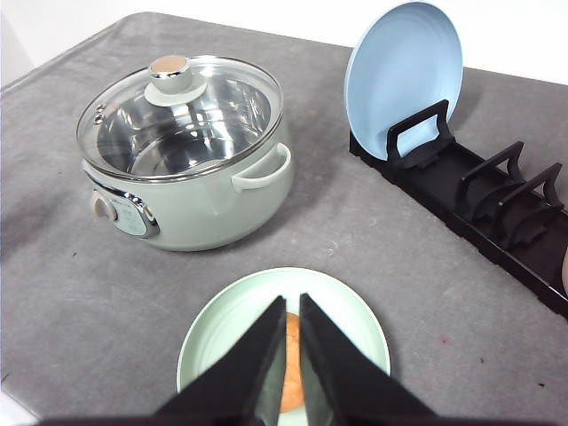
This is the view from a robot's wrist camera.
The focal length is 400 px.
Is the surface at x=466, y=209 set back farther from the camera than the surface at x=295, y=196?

no

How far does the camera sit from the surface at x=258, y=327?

10.1 centimeters

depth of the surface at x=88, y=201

58.3 centimeters

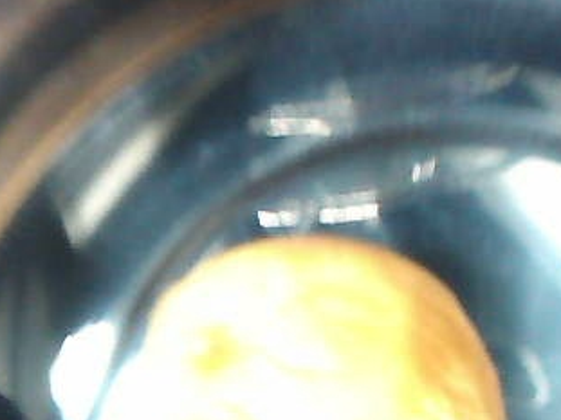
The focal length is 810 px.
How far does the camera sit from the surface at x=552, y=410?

15.1 centimeters

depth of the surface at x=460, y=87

14.3 centimeters

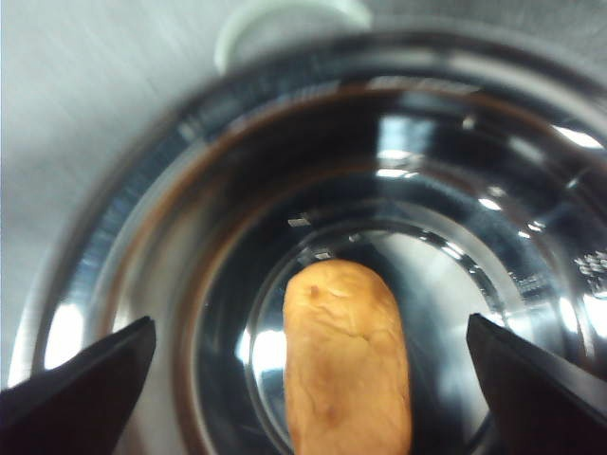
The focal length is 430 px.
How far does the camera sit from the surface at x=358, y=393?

16.2 centimeters

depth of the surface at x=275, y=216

21.3 centimeters

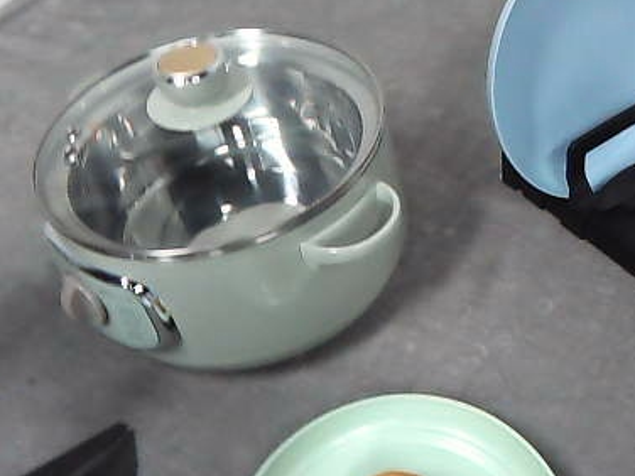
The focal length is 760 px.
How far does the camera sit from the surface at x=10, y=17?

101.2 centimeters

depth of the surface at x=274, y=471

47.4 centimeters

